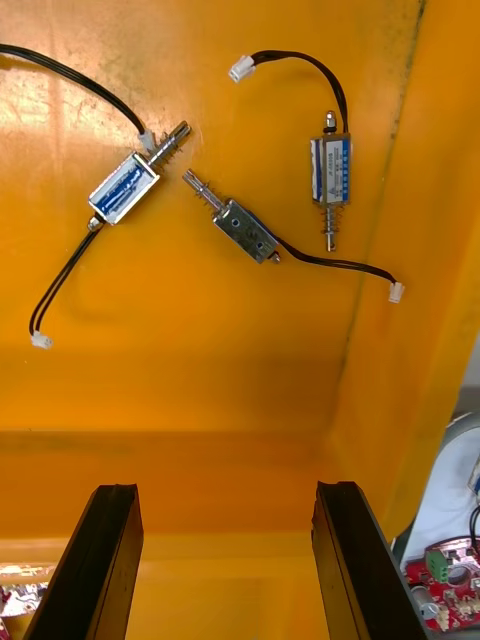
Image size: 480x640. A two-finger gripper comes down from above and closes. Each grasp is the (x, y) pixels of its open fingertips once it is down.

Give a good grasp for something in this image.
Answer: [[206, 245], [260, 187]]

